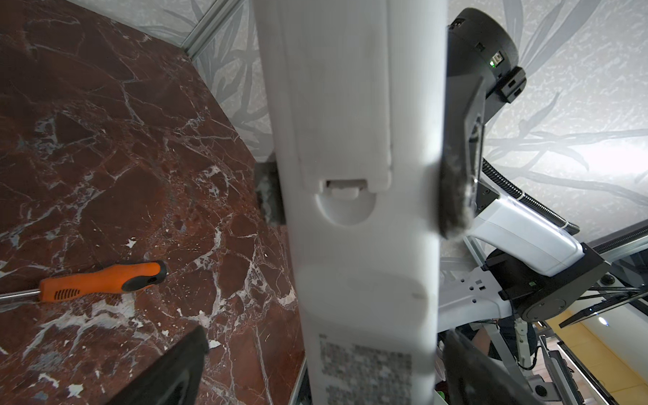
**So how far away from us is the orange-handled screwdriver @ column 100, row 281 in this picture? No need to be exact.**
0.24 m

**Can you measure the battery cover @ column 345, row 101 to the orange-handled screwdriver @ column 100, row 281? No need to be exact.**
0.31 m

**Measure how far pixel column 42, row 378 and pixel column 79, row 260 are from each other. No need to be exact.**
0.10 m

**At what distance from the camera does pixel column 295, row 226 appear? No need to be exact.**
0.07 m

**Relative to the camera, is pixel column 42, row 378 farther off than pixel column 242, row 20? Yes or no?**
no

